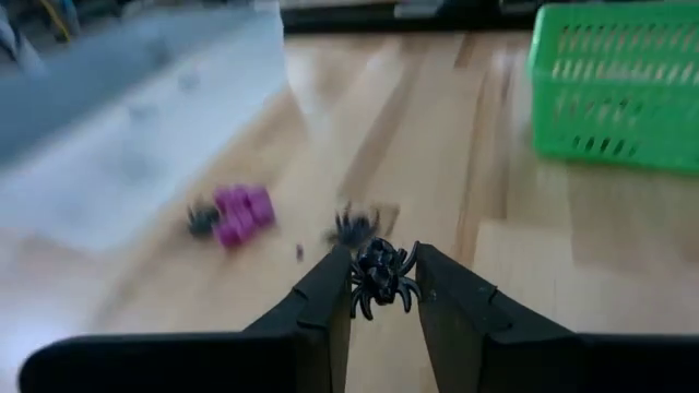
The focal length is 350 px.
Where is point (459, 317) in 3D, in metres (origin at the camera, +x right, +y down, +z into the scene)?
(0.021, 0.024, 0.071)

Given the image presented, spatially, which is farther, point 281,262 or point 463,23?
point 463,23

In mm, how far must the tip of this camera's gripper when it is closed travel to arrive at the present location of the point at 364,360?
57

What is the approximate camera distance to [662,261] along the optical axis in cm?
15.6

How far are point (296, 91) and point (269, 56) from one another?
0.132ft

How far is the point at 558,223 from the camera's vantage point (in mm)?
180

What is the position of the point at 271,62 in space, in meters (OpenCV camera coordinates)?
(-0.072, -0.122, 0.313)

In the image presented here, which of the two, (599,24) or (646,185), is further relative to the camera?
(599,24)

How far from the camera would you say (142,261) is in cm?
20.0

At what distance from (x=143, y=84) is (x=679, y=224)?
46.3cm

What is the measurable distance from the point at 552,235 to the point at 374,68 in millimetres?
242

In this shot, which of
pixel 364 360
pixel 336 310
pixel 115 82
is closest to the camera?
pixel 336 310

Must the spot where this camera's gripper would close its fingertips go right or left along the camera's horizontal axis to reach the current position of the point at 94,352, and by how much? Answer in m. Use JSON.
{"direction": "left", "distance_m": 0.036}

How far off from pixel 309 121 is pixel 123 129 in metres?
0.176

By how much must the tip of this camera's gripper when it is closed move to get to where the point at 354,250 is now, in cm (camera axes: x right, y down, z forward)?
(-0.9, 0.7, 7.3)

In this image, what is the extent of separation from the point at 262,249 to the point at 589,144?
0.626 feet

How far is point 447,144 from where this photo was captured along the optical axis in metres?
0.242

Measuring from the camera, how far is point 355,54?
38.1cm

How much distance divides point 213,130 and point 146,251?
12.6 cm

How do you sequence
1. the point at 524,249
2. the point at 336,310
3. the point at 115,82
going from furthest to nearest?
1. the point at 115,82
2. the point at 524,249
3. the point at 336,310

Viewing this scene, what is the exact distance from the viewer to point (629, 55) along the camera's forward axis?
0.243 m

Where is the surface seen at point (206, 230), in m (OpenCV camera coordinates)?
(-0.087, 0.019, 0.210)

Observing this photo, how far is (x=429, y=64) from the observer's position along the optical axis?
0.339m

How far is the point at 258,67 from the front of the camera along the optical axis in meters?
0.299

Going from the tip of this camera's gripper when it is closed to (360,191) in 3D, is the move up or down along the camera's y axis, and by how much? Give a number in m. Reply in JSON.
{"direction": "up", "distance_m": 0.024}

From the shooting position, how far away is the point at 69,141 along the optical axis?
317 millimetres

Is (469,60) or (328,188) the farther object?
(469,60)
